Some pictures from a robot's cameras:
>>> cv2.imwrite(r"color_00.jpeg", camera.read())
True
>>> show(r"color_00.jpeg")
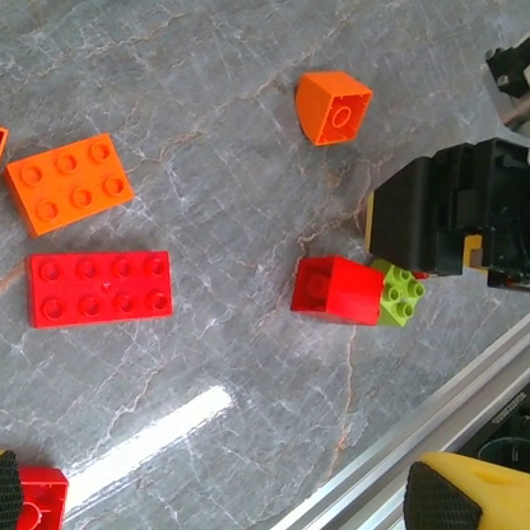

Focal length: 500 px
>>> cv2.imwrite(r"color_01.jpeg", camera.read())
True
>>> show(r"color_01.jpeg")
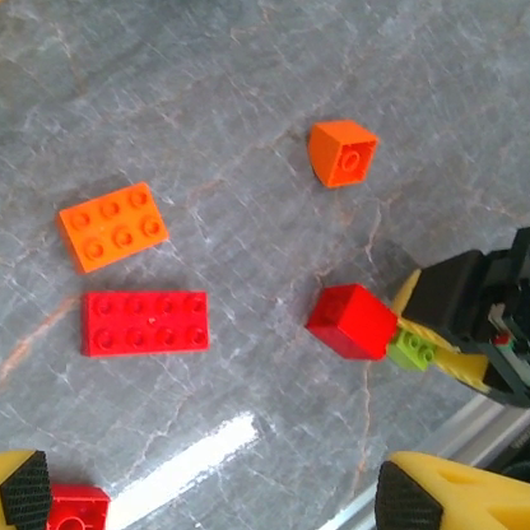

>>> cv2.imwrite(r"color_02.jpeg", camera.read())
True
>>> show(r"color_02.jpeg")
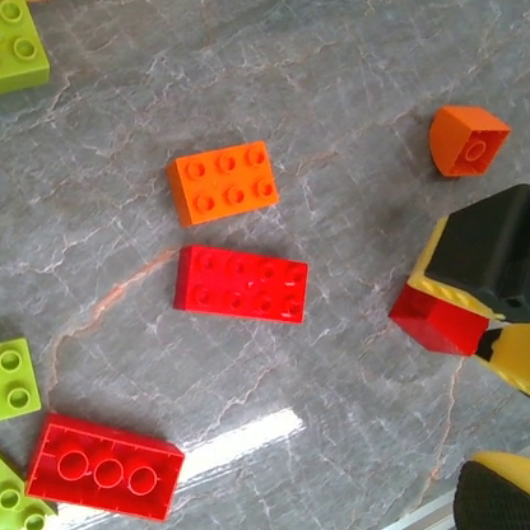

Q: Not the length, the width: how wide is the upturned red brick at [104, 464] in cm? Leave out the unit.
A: 3.3
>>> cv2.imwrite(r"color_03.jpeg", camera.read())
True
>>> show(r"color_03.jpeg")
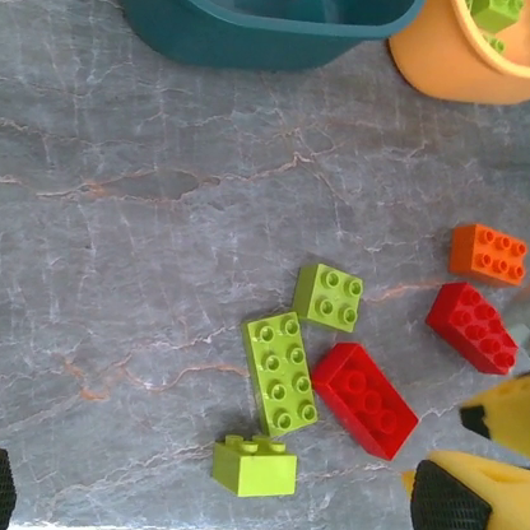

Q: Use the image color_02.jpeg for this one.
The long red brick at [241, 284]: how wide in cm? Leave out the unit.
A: 3.2
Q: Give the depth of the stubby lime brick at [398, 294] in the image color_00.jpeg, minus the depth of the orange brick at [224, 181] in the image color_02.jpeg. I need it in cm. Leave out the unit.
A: 6.5
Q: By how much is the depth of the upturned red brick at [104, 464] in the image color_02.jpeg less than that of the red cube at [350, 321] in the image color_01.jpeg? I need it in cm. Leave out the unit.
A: 7.3
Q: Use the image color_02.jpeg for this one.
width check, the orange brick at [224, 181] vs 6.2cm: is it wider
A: No
